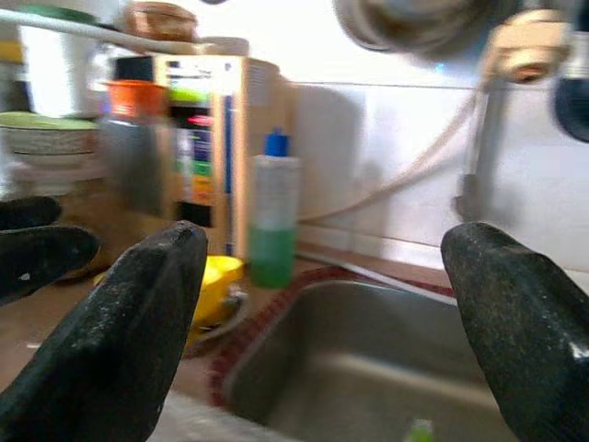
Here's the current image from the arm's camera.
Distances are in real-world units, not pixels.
Q1. How far is pixel [483, 177] located from pixel [213, 420]?
A1. The vector from pixel [483, 177] to pixel [213, 420] has a length of 0.472 m.

Q2. From this vantage point, how far off is pixel [213, 420]?
A2. Along the camera's viewing axis, pixel [213, 420] is 0.267 m out.

Q3. Which object has the greater depth, pixel [483, 177] or pixel [157, 280]?
A3. Comparing pixel [483, 177] with pixel [157, 280], the object at greater depth is pixel [483, 177].

Q4. How much is the distance from pixel [405, 61] to pixel [348, 22]?
A4. The Euclidean distance from pixel [405, 61] to pixel [348, 22] measures 0.105 m.

Q5. Which of the two, pixel [159, 258] or pixel [231, 155], is further from the camera?
A5. When pixel [159, 258] and pixel [231, 155] are compared by camera distance, the farther is pixel [231, 155].

Q6. Distance between pixel [157, 280] and pixel [231, 155] please
A6. The estimated distance from pixel [231, 155] to pixel [157, 280] is 0.422 m.

Q7. Determine whether pixel [405, 61] is positioned at a distance of less than 0.8 m from the camera.
A7. yes

Q8. What's the camera depth reading for pixel [348, 22]?
A8. From the lens, pixel [348, 22] is about 0.505 m away.

